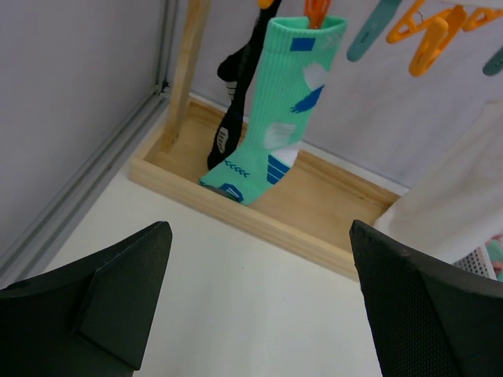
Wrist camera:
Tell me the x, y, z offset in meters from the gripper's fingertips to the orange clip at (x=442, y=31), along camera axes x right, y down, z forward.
(0.148, -0.144, 0.091)
